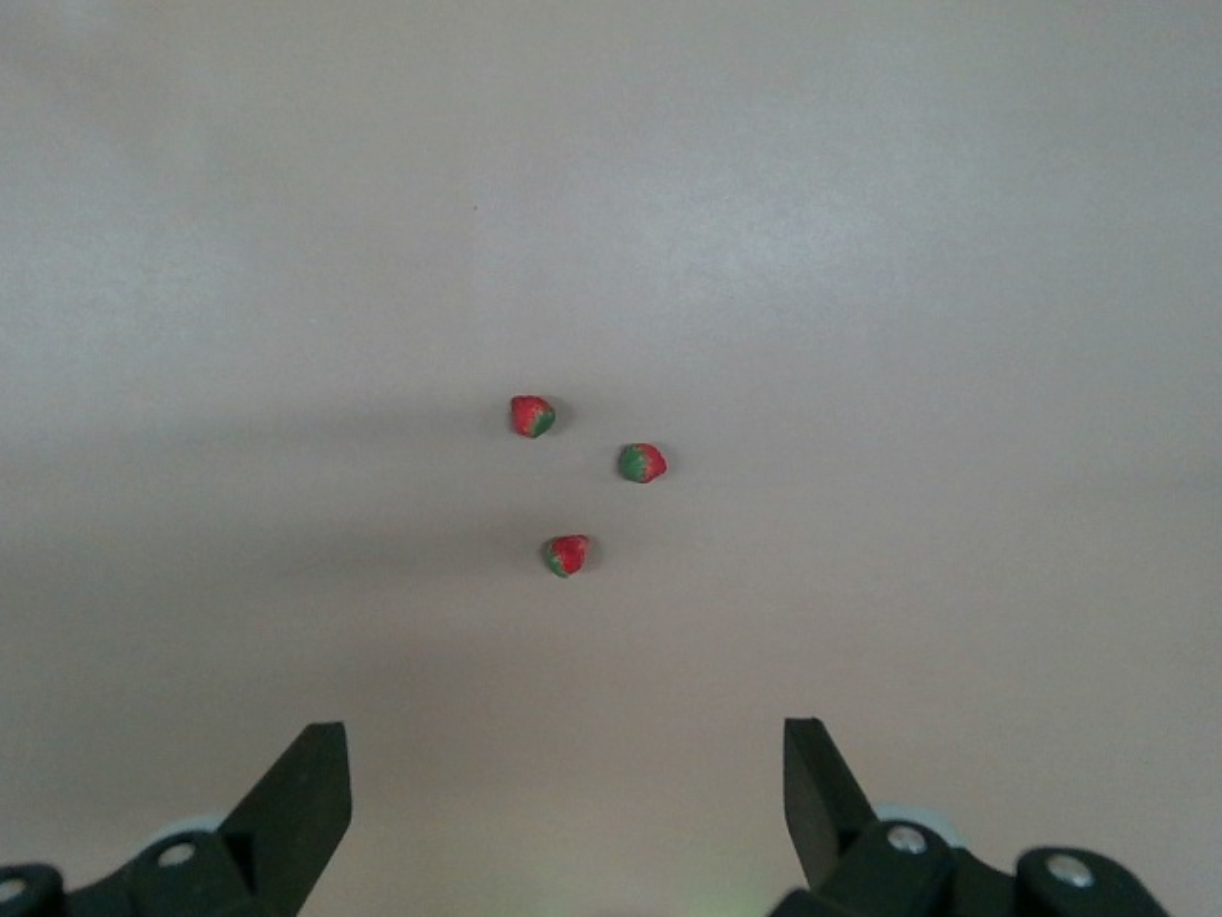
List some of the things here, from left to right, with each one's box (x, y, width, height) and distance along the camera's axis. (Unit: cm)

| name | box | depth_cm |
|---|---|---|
| red strawberry | [512, 395, 44, 44] | 57.9 |
| red strawberry | [544, 535, 46, 44] | 60.5 |
| red strawberry | [619, 443, 47, 40] | 58.7 |

